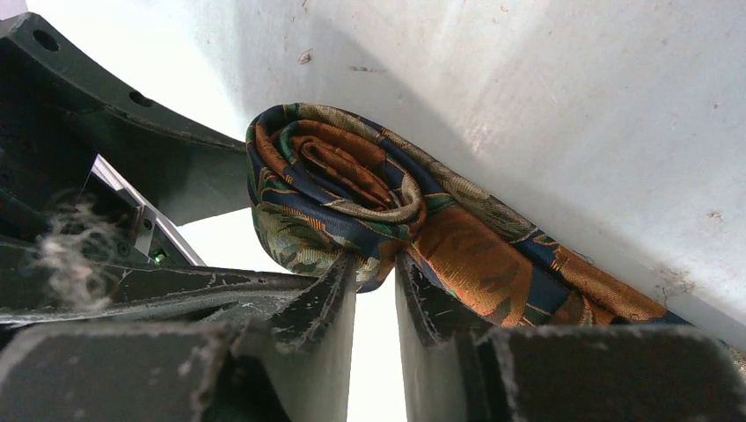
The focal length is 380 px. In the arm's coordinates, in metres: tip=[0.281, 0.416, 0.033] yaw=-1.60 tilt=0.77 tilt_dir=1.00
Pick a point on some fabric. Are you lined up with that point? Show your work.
Fabric: pixel (350, 191)
Spot straight below the gripper: (374, 256)
Offset right in the picture ~ -0.009 m
Offset up in the picture ~ 0.027 m
Picture right, in the arm's axes = (cos(yaw), sin(yaw)) = (cos(-1.60), sin(-1.60)) = (-0.029, -1.000)
Picture up, in the arm's axes = (-sin(yaw), cos(yaw)) = (1.000, -0.029)
Move = offset right * picture right + offset up * picture up = -0.009 * (-0.029, -1.000) + 0.027 * (1.000, -0.029) = (0.027, 0.008) m
Goal = tip + move = (0.281, 0.416) + (0.027, 0.008) = (0.308, 0.424) m
Length of the move = sqrt(0.027**2 + 0.008**2) = 0.028 m
Lined up (within 0.02 m)? 0.028 >= 0.02, so no
